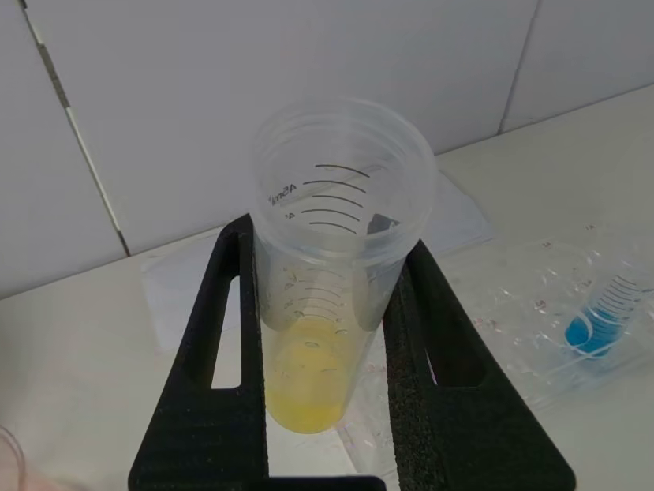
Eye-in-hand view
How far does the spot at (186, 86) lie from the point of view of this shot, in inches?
About 14.3 inches
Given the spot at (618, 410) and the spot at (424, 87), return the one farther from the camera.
The spot at (424, 87)
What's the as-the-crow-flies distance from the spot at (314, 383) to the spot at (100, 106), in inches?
About 11.8 inches
